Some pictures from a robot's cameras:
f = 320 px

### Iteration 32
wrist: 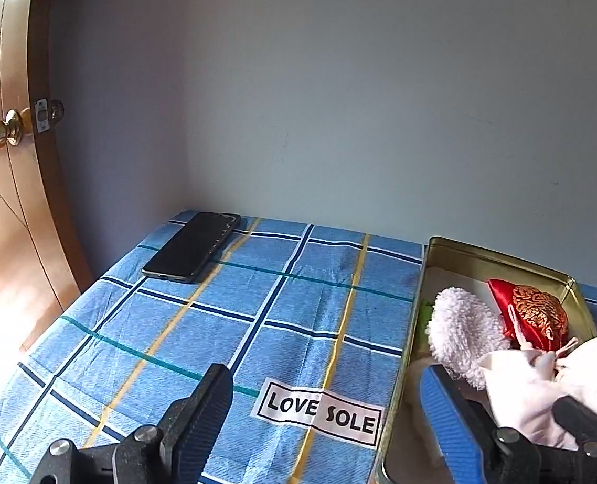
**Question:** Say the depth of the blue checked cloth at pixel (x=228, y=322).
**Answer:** about 29.2cm

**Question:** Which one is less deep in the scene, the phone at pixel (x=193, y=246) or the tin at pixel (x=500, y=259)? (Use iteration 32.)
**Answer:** the tin

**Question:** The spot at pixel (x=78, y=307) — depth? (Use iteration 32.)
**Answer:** about 29.6cm


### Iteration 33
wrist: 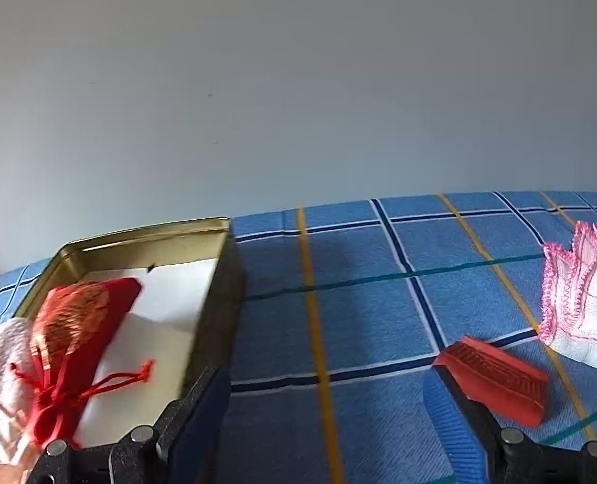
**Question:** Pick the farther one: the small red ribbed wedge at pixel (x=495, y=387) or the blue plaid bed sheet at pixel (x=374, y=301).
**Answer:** the blue plaid bed sheet

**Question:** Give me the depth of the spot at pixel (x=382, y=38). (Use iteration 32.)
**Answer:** about 31.6cm

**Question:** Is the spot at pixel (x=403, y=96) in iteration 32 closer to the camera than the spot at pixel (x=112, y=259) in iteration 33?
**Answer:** nope

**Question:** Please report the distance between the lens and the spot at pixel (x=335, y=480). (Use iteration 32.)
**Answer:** about 16.0cm

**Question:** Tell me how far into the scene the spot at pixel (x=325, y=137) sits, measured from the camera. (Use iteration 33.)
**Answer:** about 30.4cm

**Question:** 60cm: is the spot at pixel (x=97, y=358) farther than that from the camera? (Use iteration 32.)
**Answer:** nope

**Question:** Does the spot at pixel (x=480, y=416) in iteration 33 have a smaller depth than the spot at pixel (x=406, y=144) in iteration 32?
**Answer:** yep

